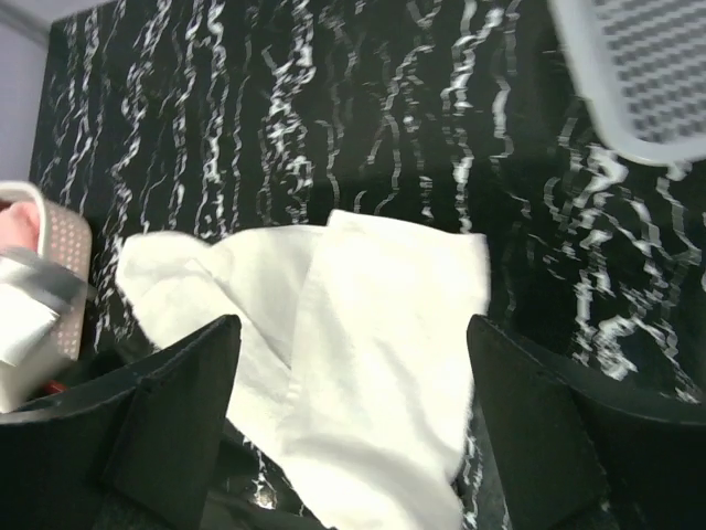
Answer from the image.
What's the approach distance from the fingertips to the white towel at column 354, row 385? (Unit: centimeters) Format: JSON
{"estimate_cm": 11.2}

